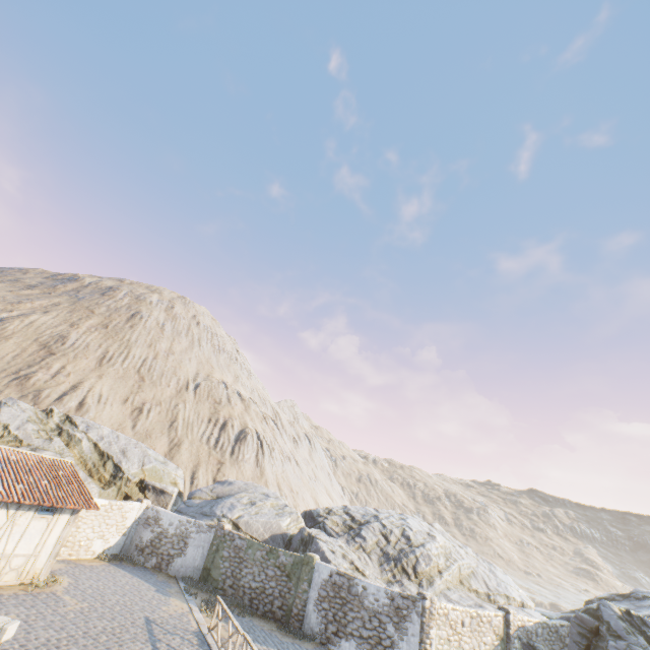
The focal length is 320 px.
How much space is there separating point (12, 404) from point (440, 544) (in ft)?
111

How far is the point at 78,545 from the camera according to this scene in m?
18.1

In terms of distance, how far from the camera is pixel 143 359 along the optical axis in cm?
5894

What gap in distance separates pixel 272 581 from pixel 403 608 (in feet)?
23.0

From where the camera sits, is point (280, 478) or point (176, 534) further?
point (280, 478)

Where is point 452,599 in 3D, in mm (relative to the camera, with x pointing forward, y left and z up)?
(19969, -7831, -16880)

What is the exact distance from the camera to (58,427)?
80.0 ft

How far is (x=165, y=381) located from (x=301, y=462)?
101 feet

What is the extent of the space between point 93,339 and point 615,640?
68.2m

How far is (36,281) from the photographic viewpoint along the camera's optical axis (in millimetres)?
73125

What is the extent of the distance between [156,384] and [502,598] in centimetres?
5317

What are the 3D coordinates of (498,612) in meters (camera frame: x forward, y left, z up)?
(16.88, -8.99, -14.95)

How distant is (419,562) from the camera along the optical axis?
22375 millimetres

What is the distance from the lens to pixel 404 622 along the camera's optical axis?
14719mm

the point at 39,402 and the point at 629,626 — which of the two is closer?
the point at 629,626

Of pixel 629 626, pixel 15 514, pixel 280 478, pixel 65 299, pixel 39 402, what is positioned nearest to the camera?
pixel 15 514

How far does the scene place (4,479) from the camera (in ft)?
43.1

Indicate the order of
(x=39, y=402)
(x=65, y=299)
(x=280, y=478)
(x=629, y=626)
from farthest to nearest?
(x=65, y=299)
(x=280, y=478)
(x=39, y=402)
(x=629, y=626)

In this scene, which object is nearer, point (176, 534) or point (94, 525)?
point (94, 525)

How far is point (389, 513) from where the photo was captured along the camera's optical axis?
29.9 meters

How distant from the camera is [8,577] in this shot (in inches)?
513

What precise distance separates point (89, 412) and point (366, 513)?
36300 millimetres

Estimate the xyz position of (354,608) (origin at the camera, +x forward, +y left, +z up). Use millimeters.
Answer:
(15641, -1442, -13661)
